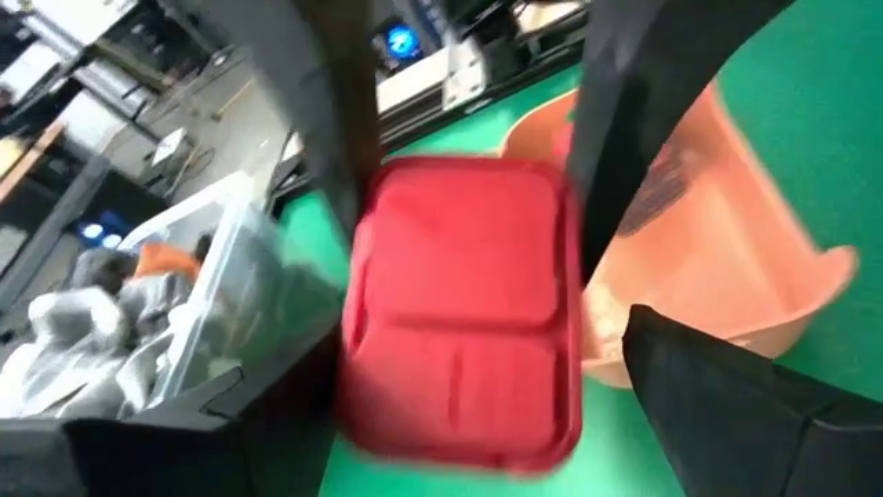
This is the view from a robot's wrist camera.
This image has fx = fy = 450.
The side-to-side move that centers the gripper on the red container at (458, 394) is 0.008 m to the left.
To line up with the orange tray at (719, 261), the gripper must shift right.
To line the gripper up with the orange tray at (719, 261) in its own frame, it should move 0.164 m to the right and 0.046 m down.
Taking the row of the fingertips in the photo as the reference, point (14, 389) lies below it.
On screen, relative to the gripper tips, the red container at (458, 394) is lower.
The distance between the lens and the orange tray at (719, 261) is 0.283 m.
